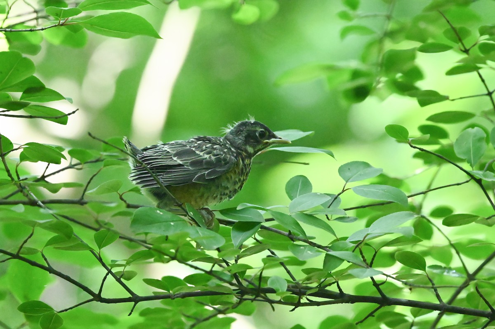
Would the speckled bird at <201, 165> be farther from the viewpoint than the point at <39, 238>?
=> Yes
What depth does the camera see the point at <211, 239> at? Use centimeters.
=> 47.7 centimeters
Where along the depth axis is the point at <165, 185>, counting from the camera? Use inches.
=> 27.0 inches
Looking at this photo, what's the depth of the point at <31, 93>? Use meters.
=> 0.515 meters
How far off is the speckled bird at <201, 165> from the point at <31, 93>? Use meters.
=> 0.224 meters
